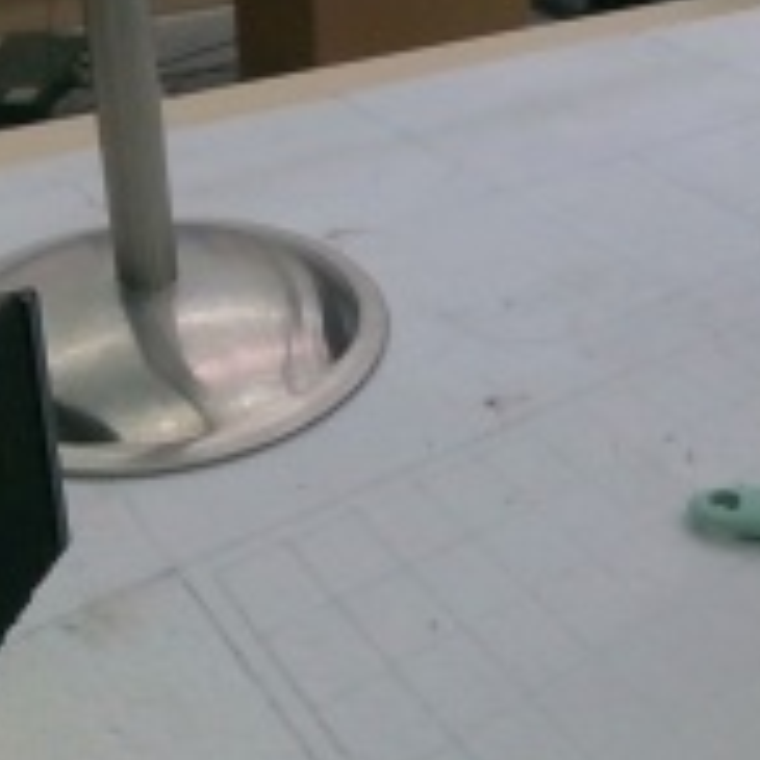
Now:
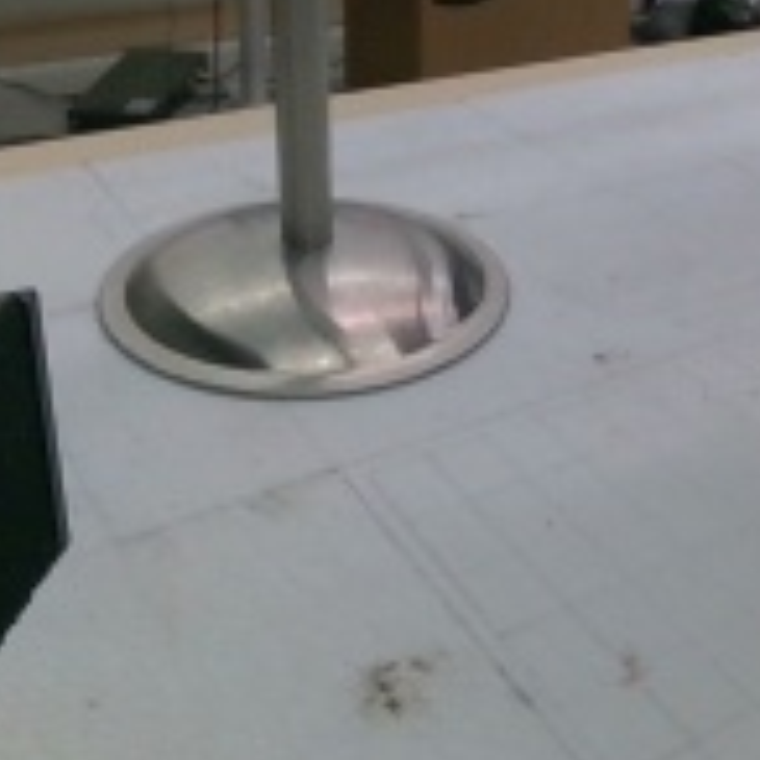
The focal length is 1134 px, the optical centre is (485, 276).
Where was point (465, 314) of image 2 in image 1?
[338, 357]
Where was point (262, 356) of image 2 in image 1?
[99, 423]
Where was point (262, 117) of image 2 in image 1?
[113, 122]
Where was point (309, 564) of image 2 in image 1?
[137, 705]
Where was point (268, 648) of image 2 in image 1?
out of view
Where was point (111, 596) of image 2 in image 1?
out of view
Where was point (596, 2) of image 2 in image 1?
out of view
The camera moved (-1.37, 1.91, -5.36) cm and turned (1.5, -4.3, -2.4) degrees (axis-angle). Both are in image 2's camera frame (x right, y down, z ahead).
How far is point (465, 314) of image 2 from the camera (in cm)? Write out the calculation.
Same point in image 1: (338, 357)
Lens distortion: small
Without the rotation = (338, 357) rotated by (-1.5, 4.3, 2.4) degrees = (420, 382)
Disparity in y = 382 - 314 = 68 px
Pixels from centre = 382 - 276 = 106 px
Depth = (focal length × move down - pixels from centre × move ahead) / disparity = (1134 × 1.91 - 106 × (-5.36)) / 68 = (2165.94 - (-568.16)) / 68 = 2734.1 / 68 = 40.2 cm
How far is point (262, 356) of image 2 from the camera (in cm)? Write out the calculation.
Same point in image 1: (99, 423)
Lens distortion: small
Without the rotation = (99, 423) rotated by (-1.5, 4.3, 2.4) degrees = (184, 435)
Disparity in y = 435 - 356 = 79 px
Pixels from centre = 435 - 276 = 159 px
Depth = (focal length × move down - pixels from centre × move ahead) / disparity = (1134 × 1.91 - 159 × (-5.36)) / 79 = (2165.94 - (-852.24)) / 79 = 3018.18 / 79 = 38.2 cm
